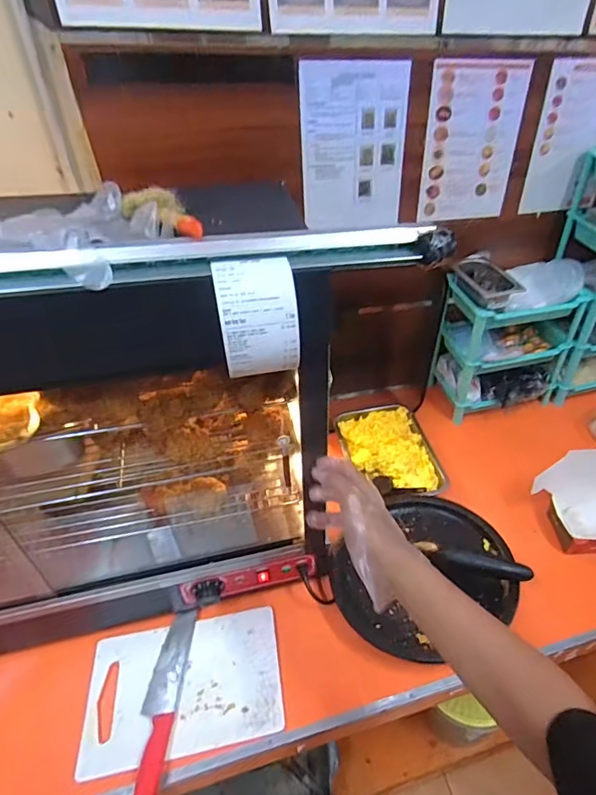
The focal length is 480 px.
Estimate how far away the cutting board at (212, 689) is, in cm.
79.4
